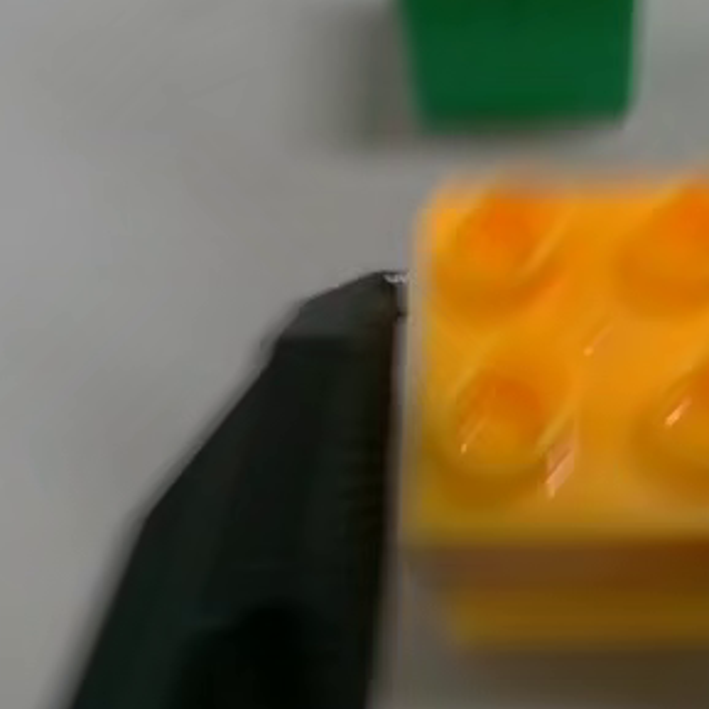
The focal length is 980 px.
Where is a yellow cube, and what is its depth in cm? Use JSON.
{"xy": [629, 467], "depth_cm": 7.7}
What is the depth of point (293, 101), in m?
0.142
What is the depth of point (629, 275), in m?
0.086
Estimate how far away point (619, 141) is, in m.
0.137
